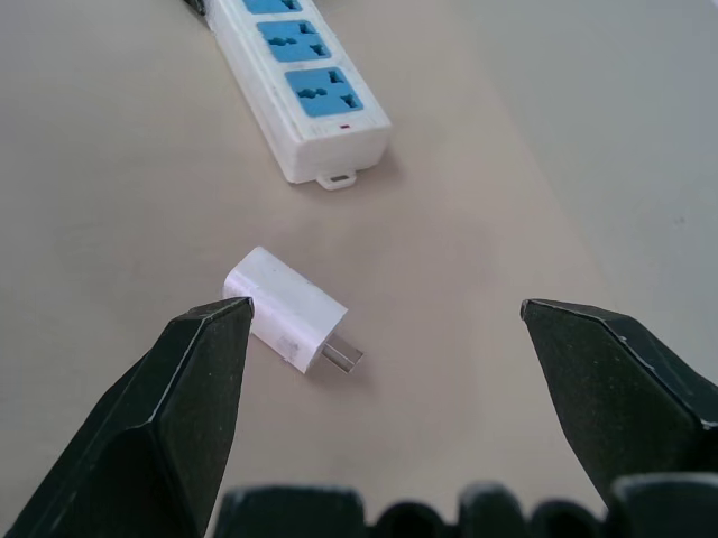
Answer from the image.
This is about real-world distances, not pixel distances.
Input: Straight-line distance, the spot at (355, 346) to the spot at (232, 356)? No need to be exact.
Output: The actual distance between the spot at (355, 346) and the spot at (232, 356) is close to 12 cm.
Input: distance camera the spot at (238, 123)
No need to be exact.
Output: The spot at (238, 123) lies at roughly 26 cm from the camera.
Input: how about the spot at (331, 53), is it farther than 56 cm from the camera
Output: no
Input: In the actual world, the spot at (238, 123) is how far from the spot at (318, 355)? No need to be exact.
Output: A string stretched from the spot at (238, 123) to the spot at (318, 355) would measure 15 cm.
